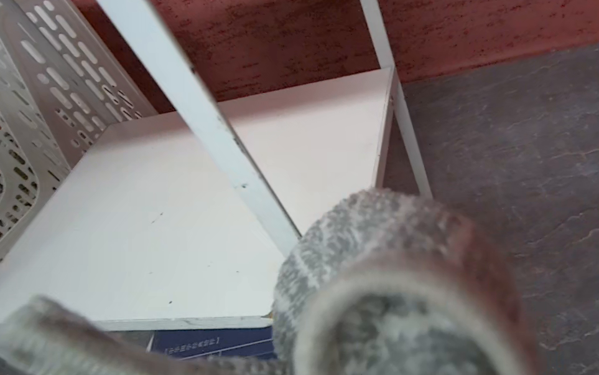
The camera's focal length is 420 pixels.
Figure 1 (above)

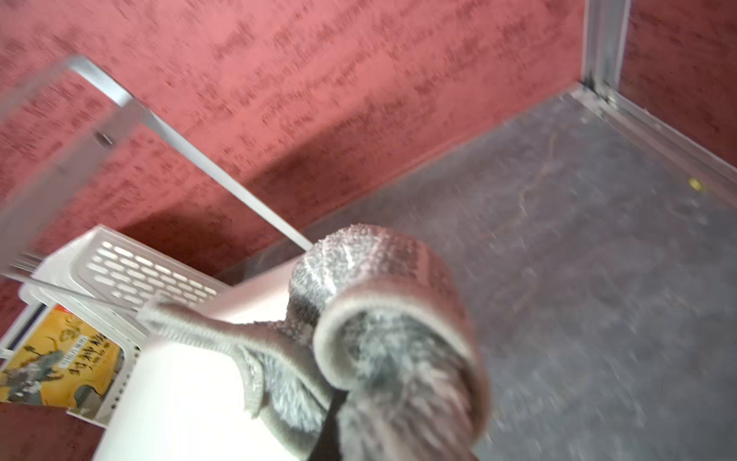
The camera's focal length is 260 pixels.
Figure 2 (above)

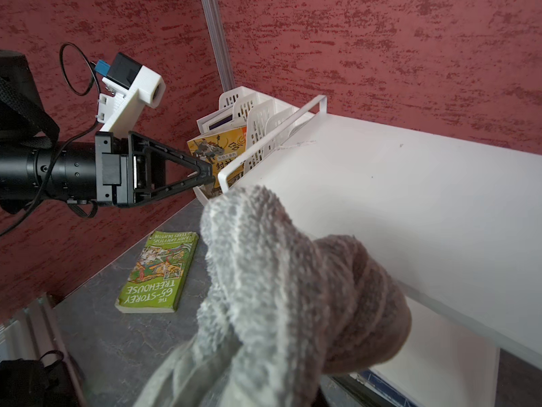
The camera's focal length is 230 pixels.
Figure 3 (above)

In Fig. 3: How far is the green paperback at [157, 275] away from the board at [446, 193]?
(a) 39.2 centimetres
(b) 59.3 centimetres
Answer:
b
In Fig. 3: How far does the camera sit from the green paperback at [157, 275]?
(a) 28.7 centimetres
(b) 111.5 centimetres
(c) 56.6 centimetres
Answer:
c
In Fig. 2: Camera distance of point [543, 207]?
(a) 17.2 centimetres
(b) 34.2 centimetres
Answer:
b
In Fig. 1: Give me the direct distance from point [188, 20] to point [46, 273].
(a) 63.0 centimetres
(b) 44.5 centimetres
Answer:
b
